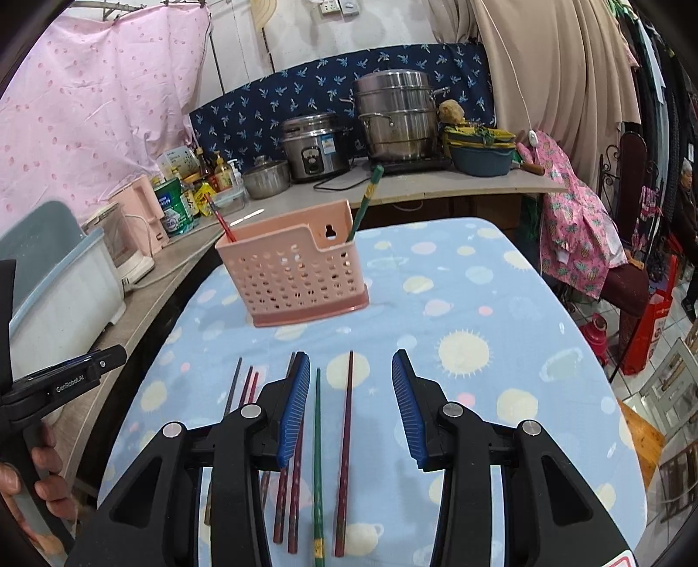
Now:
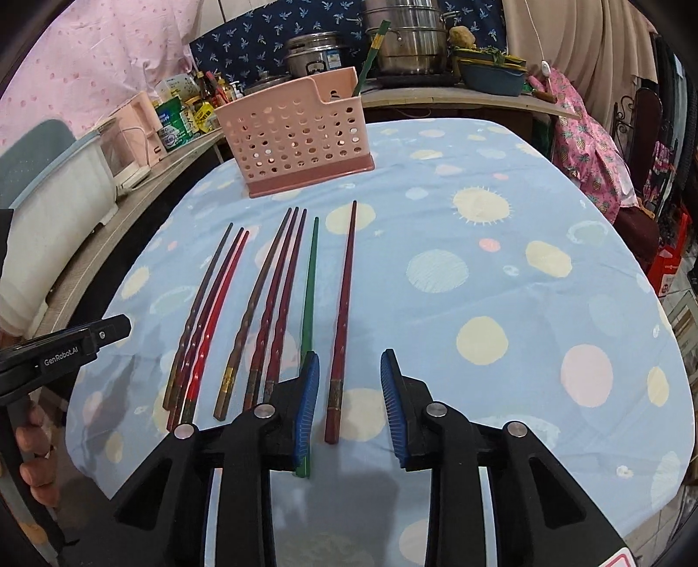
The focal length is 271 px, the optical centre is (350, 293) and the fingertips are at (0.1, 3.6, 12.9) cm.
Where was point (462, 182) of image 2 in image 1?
[449, 324]
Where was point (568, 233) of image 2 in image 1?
[541, 371]
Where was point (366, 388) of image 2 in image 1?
[364, 523]
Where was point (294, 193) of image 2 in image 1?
[297, 333]
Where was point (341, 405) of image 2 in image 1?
[345, 535]
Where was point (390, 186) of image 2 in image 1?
[383, 333]
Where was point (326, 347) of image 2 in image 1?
[332, 493]
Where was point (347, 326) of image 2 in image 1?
[347, 481]
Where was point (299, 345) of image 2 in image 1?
[312, 491]
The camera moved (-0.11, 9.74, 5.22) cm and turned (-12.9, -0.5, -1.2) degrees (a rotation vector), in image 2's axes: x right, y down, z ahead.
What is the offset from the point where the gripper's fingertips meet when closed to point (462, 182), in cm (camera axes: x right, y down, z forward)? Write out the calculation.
Match in image 1: (449, 324)
Lens distortion: too large to triangulate
Depth ≈ 27.9 cm
Right of the camera ≈ 13.1 cm
Down from the camera ≈ -13.0 cm
From the fingertips = (right, down, depth) − fingertips = (13.1, -13.0, 27.9) − (0.1, 3.6, 12.9) = (13.0, -16.6, 15.0) cm
Between the fingers? no
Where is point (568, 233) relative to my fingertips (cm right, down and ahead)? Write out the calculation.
Match in image 1: (541, 371)
Lens distortion: too large to triangulate
Depth ≈ 19.9 cm
Right of the camera ≈ 21.6 cm
Down from the camera ≈ -6.0 cm
From the fingertips = (right, down, depth) − fingertips = (21.6, -6.0, 19.9) − (0.1, 3.6, 12.9) = (21.5, -9.6, 7.0) cm
Between the fingers? no
